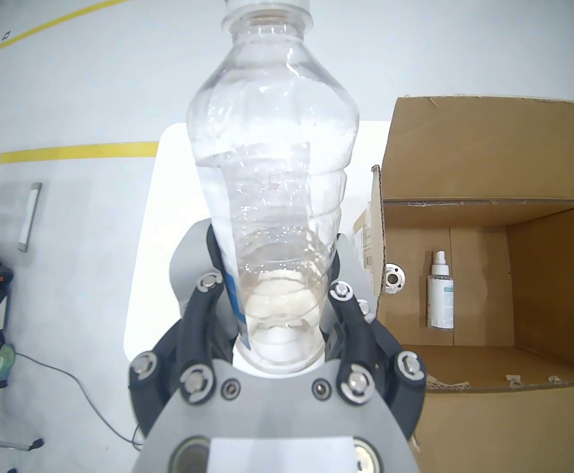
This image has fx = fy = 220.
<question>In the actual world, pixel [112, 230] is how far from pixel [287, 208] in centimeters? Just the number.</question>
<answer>152.8</answer>
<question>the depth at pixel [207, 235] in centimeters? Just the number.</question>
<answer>10.6</answer>
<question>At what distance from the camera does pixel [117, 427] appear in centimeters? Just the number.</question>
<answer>104.6</answer>
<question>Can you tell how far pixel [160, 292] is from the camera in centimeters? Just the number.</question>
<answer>48.1</answer>
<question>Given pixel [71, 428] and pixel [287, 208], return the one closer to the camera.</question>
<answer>pixel [287, 208]</answer>
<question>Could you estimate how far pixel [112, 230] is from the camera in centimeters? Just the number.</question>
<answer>123.6</answer>
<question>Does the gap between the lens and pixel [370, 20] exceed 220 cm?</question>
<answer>no</answer>
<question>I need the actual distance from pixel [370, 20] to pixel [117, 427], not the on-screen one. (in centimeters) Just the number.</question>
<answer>276.8</answer>
